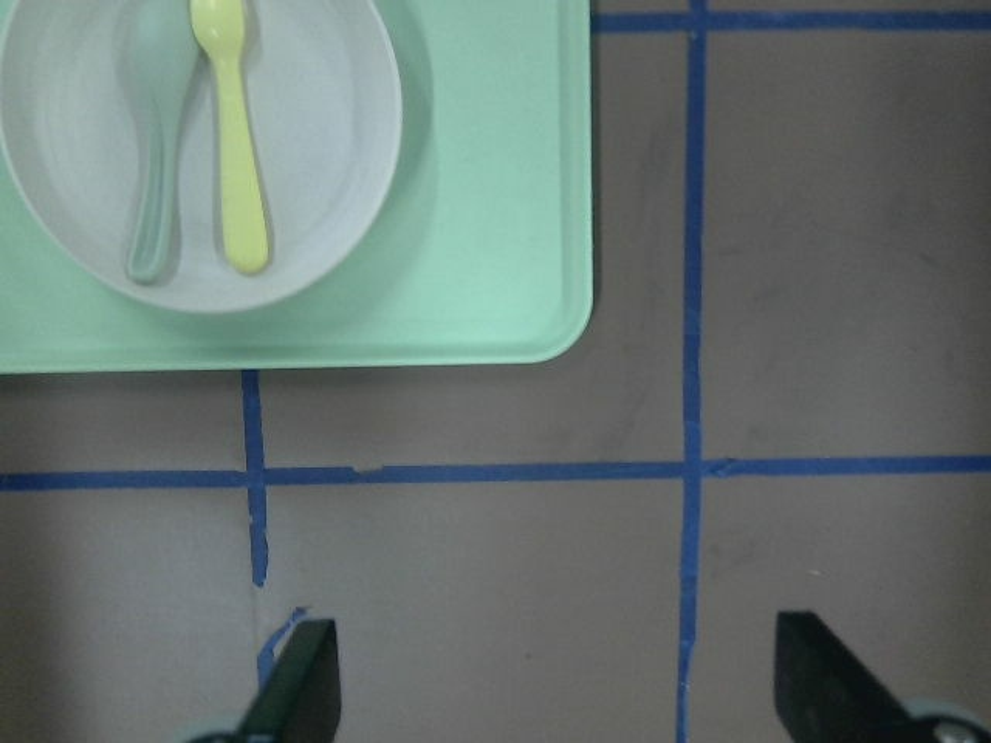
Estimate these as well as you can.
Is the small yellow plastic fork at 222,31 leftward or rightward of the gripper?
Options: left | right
left
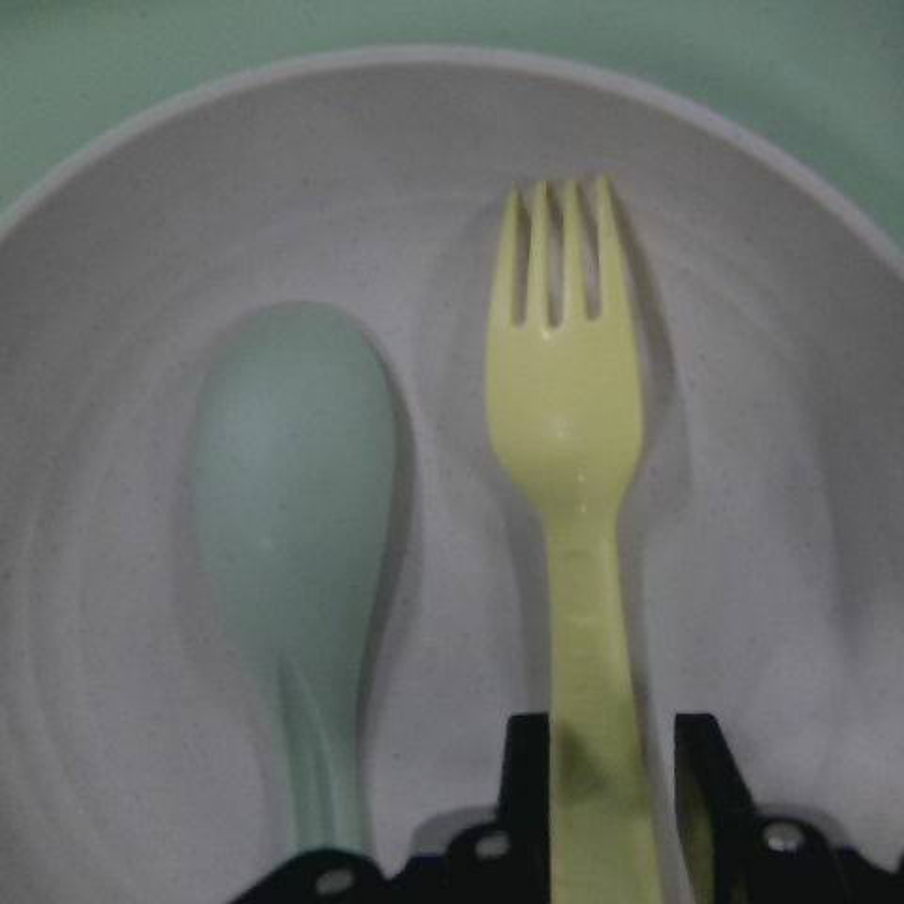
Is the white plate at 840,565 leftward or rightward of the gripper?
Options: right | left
right
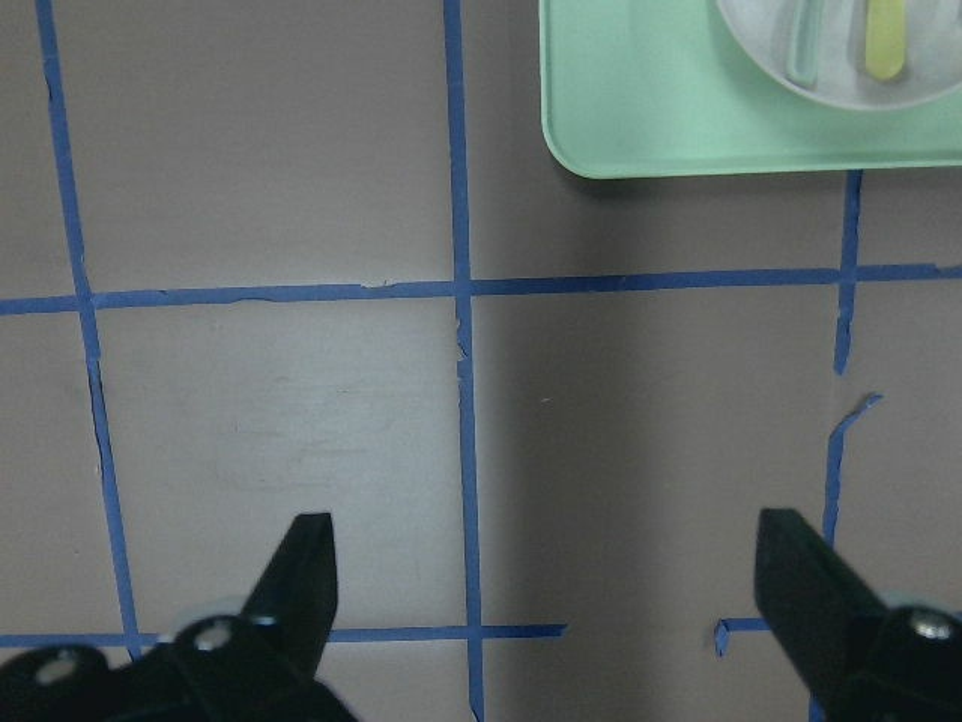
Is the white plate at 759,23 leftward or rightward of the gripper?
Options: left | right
right
